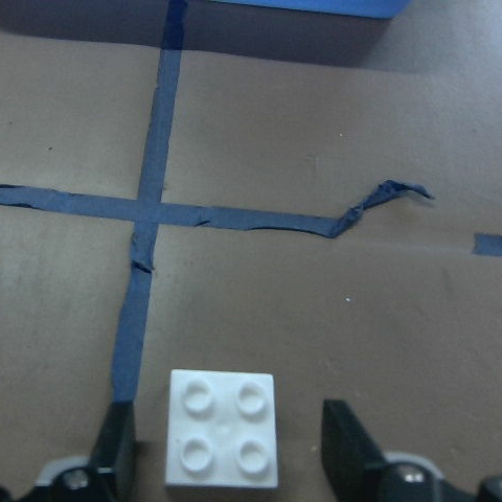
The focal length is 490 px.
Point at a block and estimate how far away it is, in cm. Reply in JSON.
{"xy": [221, 410], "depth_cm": 14.7}
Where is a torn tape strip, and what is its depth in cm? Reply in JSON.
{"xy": [501, 246], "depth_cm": 20.2}
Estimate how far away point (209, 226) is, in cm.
19.8
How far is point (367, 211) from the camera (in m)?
0.206
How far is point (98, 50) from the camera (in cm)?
24.0
